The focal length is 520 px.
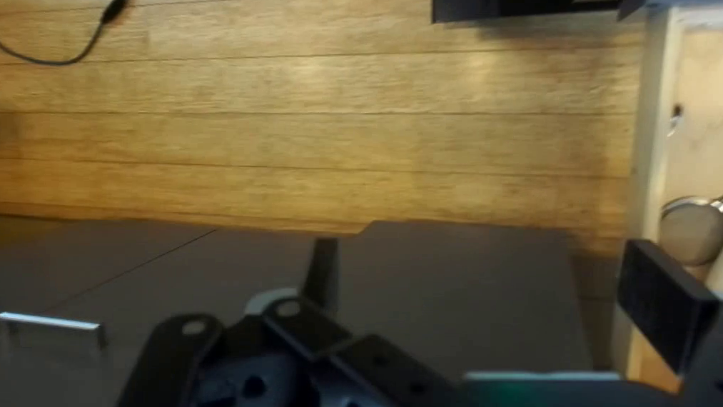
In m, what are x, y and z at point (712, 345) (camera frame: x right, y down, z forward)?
(0.065, 0.027, 0.095)

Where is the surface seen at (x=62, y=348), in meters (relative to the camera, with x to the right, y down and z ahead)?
(-0.399, 0.193, 0.714)

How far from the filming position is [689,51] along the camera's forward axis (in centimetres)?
51.7

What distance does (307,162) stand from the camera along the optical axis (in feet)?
4.341

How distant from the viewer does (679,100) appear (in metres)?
0.529

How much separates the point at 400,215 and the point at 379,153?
0.521 feet

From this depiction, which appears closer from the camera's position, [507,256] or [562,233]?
[507,256]

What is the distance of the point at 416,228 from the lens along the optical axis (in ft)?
3.805

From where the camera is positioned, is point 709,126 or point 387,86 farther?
point 387,86

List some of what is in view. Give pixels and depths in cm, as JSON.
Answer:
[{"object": "drawer", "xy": [649, 153], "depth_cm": 49.2}]

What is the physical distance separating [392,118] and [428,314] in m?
0.639

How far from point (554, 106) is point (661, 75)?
2.170ft

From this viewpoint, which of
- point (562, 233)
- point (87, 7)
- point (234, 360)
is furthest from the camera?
point (87, 7)

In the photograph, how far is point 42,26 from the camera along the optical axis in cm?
149.4

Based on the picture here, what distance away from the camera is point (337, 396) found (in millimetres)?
93

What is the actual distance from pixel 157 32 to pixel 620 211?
1214 mm

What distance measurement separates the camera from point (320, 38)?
125.4 cm

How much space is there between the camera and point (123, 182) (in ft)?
4.972
